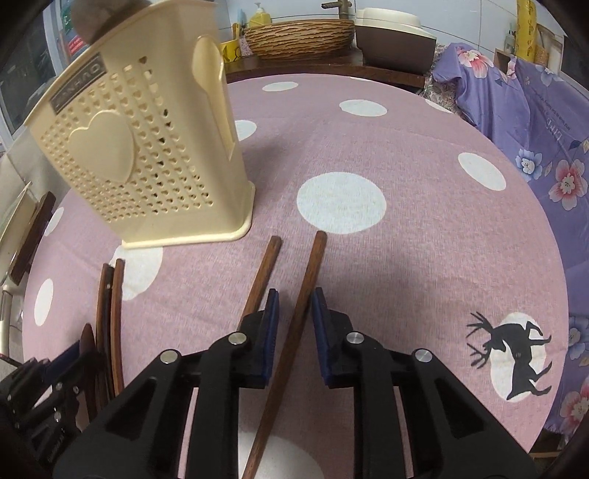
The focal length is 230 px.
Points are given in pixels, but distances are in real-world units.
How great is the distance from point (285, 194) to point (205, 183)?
7.8 cm

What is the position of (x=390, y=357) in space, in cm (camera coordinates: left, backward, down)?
(-3.4, -6.7, 4.2)

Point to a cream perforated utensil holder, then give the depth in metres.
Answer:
(140, 158), 0.098 metres

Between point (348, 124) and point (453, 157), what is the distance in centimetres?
13.4

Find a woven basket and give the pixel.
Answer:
(298, 37)

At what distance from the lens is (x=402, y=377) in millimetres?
63

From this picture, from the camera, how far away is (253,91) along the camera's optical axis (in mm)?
374

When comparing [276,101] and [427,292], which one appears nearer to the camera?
[427,292]

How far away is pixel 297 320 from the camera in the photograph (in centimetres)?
12.3

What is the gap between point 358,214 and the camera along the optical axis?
0.164 m

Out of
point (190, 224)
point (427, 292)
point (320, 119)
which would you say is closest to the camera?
point (427, 292)

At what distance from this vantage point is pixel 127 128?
0.261 feet

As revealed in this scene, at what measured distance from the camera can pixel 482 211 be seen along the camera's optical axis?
0.154 m

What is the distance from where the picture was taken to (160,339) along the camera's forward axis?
0.121 meters

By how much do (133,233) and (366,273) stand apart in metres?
0.185

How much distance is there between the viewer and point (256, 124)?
0.893ft

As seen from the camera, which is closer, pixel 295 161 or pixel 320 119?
pixel 295 161

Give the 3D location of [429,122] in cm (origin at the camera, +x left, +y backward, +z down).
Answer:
(-19.2, -25.2, -16.6)

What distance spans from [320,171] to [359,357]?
0.164 m
